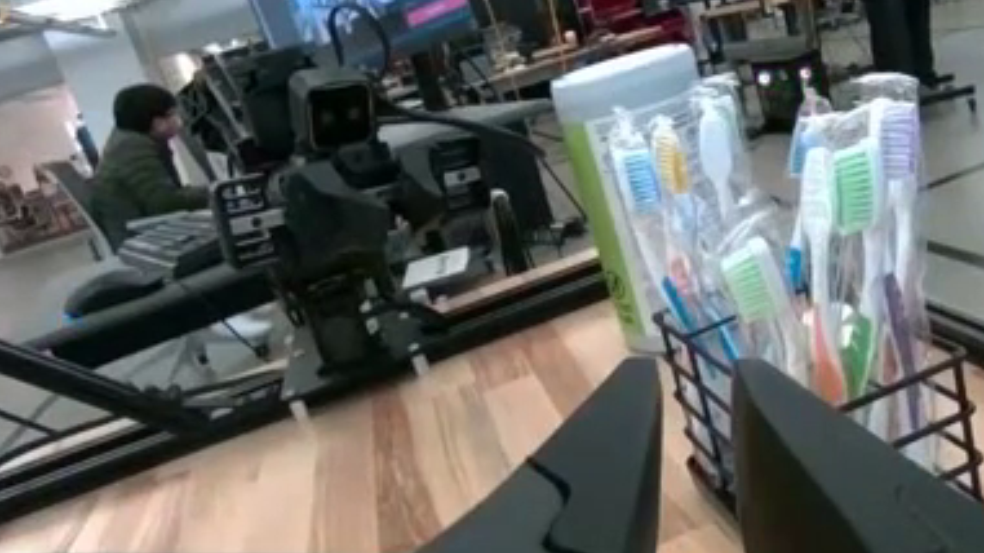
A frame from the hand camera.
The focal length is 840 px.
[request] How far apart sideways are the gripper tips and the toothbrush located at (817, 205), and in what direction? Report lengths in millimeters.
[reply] Around 63 millimeters right.
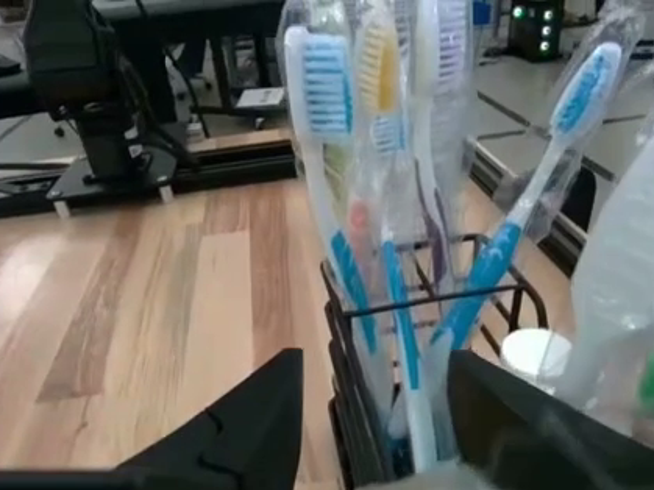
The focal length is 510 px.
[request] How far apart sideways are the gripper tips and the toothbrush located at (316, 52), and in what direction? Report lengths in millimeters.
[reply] Around 14 millimeters left.
